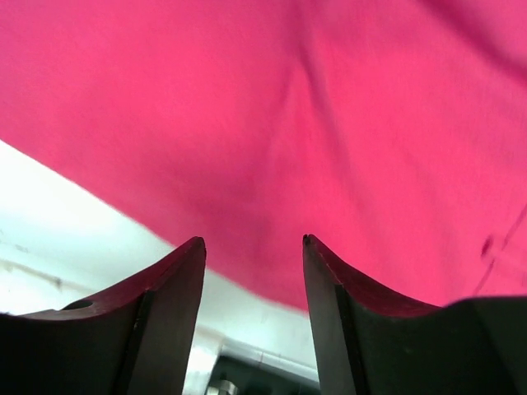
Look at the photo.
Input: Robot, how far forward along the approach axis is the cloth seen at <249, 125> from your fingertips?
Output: 8.6 cm
